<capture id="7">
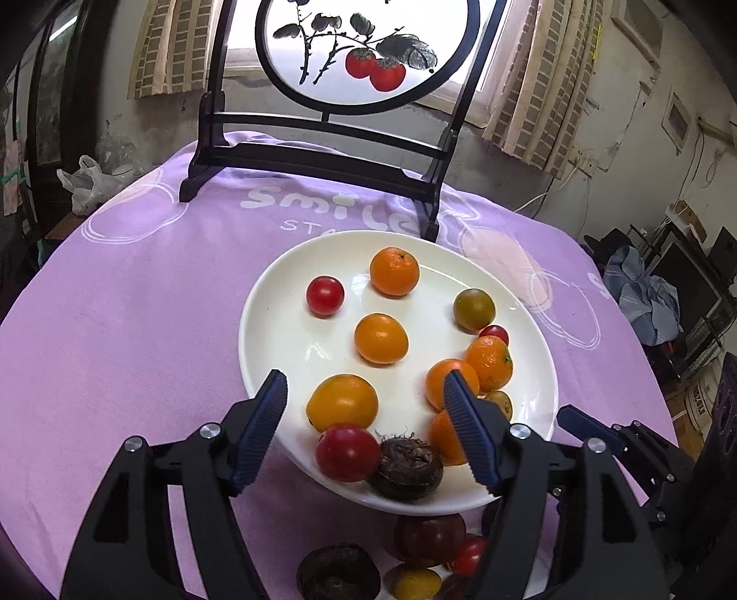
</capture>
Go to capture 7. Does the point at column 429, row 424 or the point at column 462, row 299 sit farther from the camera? The point at column 462, row 299
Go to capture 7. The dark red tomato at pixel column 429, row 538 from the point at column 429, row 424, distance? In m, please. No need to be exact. Approx. 0.09 m
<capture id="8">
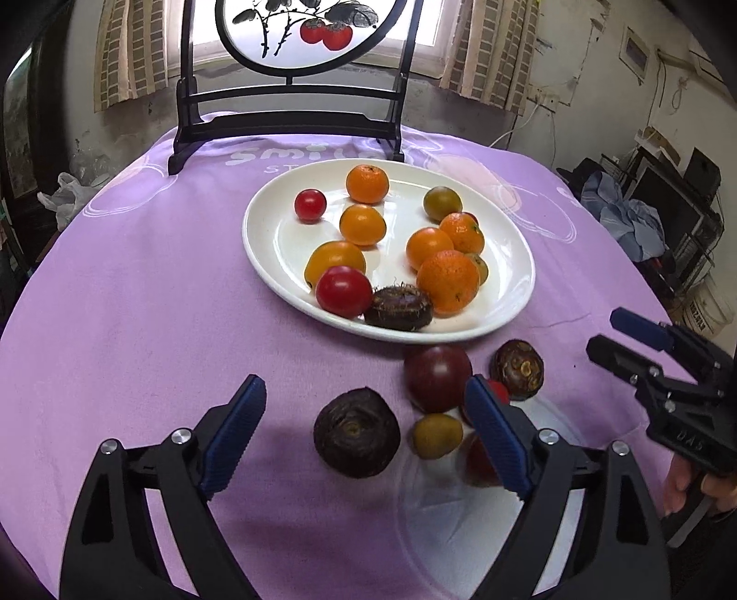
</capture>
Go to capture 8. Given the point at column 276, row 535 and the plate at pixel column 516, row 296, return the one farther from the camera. The plate at pixel column 516, row 296
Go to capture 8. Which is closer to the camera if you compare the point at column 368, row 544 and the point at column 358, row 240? The point at column 368, row 544
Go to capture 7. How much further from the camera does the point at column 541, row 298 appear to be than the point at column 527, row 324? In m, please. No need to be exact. Approx. 0.09 m
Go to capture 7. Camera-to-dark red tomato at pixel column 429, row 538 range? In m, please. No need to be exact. Approx. 0.11 m
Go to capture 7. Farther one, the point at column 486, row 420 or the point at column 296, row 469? The point at column 296, row 469
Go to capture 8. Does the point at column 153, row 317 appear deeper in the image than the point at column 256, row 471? Yes
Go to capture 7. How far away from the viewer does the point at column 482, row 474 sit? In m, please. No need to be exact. Approx. 0.07 m
